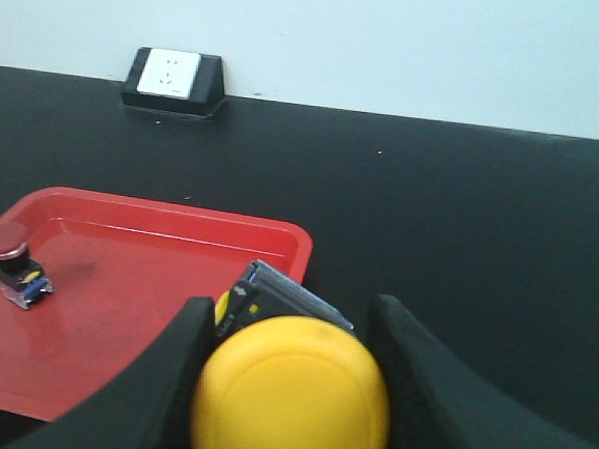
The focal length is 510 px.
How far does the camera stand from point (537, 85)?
762mm

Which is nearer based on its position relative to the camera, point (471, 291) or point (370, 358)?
point (370, 358)

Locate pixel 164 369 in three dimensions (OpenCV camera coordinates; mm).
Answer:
(-21, 23, 81)

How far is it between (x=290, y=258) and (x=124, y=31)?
56.0 centimetres

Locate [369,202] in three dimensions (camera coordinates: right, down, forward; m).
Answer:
(0.086, -0.027, 0.639)

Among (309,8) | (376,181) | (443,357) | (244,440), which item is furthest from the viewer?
(309,8)

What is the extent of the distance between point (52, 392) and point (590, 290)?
506 mm

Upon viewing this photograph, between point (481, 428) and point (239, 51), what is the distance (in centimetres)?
83.1

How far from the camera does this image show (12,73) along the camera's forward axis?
925 mm

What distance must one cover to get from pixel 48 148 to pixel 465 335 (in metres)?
0.598

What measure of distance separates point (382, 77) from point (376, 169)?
189mm

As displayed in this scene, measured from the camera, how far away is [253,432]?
68mm

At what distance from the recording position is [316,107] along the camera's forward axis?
33.54 inches

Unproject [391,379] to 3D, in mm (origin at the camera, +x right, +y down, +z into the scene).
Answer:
(17, 28, 96)

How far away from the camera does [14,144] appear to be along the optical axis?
727 mm

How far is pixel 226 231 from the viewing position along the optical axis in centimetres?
55.6

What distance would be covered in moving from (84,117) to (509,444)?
839 millimetres

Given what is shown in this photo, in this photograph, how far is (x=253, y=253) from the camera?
1.824 feet

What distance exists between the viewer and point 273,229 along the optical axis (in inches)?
21.44

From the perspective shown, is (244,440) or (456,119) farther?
(456,119)

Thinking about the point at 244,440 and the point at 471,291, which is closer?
the point at 244,440

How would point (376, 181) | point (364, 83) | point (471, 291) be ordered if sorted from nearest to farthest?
point (471, 291)
point (376, 181)
point (364, 83)

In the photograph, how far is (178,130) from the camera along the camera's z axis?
0.776m
